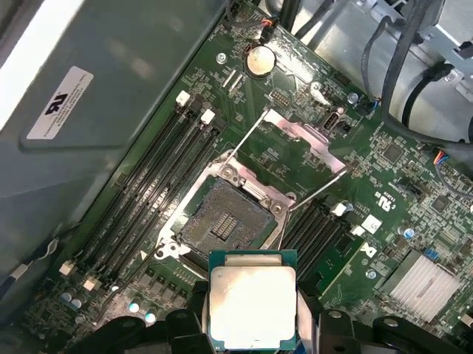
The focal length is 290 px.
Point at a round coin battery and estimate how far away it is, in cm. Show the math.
Pixel: (259, 60)
Opposite edges: (247, 74), (271, 50)
Span in pixels = √((271 − 247)² + (74 − 50)²) = 34 px
True span ≈ 2.3 cm
Distance from the camera = focal length × true span / span in pixels = 290 × 2.3 / 34 = 19.6 cm
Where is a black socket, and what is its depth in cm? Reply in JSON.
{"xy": [222, 220], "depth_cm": 22.5}
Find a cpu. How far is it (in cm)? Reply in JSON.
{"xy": [253, 305], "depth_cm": 14.5}
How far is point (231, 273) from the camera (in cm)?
14.6
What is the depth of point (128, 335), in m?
0.101
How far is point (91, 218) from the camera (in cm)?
22.2
